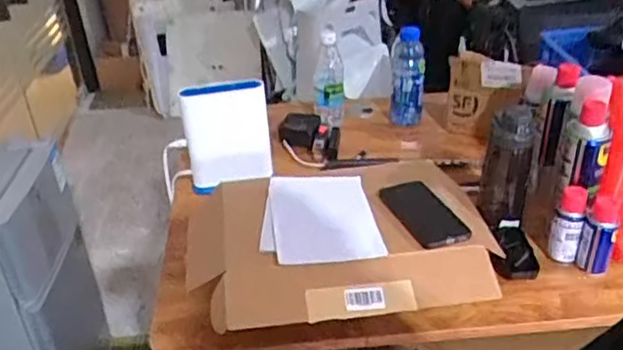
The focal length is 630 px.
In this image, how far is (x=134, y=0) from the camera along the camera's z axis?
90.89 inches

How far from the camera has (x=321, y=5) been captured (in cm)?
193.3

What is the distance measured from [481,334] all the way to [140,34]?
1834mm

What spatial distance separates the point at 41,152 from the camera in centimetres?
127.0

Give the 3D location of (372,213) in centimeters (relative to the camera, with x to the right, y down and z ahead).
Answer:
(9.3, 5.9, 97.3)

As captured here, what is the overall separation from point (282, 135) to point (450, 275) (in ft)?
1.540

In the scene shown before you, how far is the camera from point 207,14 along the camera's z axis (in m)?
2.185

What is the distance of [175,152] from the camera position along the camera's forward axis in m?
1.129

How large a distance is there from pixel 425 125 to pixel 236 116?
397 millimetres

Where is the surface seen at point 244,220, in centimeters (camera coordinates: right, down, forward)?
(-10.3, 7.0, 97.1)

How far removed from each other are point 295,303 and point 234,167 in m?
0.386

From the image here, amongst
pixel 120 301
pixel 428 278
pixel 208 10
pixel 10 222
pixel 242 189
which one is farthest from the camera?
pixel 208 10

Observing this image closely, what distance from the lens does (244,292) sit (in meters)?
0.821

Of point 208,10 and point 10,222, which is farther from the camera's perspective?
point 208,10

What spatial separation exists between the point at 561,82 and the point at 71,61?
211.1 cm

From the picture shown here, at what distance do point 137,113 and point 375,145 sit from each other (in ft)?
4.839

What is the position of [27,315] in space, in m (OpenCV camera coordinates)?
(-0.573, 0.284, 1.279)

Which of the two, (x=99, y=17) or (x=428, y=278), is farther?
(x=99, y=17)

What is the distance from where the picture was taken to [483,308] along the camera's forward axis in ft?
2.942

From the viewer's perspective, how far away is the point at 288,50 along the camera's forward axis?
6.652 ft

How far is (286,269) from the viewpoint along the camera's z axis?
837mm

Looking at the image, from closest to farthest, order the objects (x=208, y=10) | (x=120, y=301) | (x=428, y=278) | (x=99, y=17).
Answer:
(x=428, y=278)
(x=120, y=301)
(x=208, y=10)
(x=99, y=17)

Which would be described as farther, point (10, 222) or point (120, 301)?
point (120, 301)
